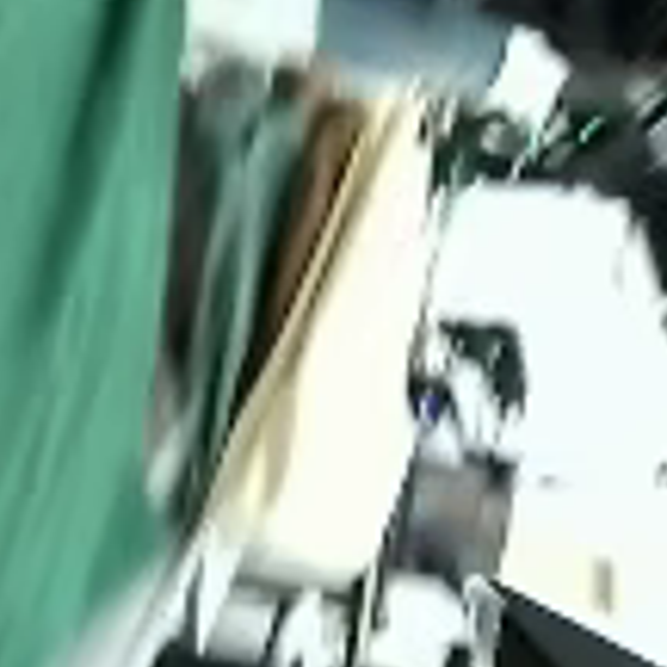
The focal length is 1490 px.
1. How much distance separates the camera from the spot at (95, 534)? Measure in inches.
27.8 inches
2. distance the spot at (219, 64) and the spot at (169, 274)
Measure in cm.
12.1 centimeters
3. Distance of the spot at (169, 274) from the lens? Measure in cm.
84.5 centimeters
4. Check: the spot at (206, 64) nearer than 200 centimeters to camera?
yes
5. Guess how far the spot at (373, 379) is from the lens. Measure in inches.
40.0 inches
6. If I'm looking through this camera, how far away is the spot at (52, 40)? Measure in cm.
52.3 centimeters
